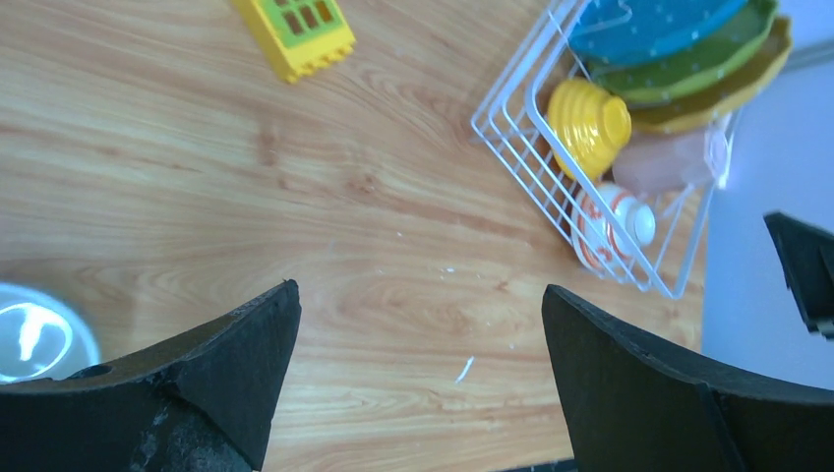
Counting only the direction the gripper points, the yellow bowl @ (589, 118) is ahead of the jaw tips by thirteen inches.
The yellow bowl lies to the gripper's right.
